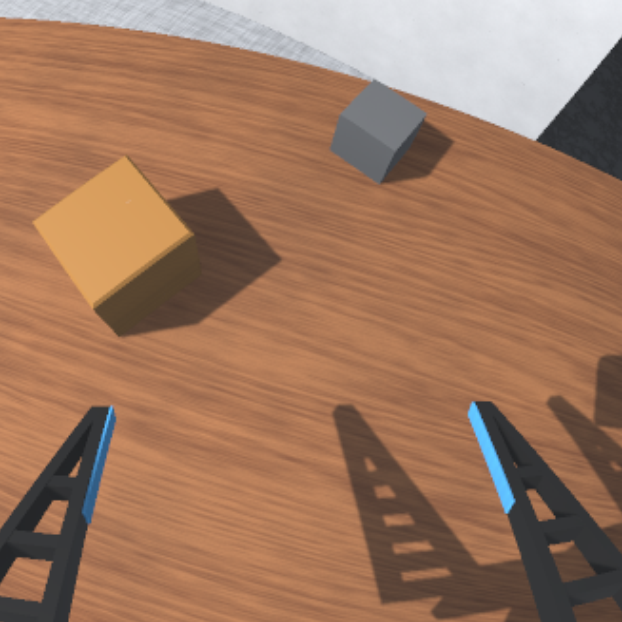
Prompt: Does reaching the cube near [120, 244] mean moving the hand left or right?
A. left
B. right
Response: A.

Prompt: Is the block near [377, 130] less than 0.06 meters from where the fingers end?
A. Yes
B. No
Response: B.

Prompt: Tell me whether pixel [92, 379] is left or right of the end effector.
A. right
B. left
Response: B.

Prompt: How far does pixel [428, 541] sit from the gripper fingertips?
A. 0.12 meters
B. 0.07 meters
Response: A.

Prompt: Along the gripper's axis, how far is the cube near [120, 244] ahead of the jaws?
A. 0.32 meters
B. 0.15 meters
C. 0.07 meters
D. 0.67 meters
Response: C.

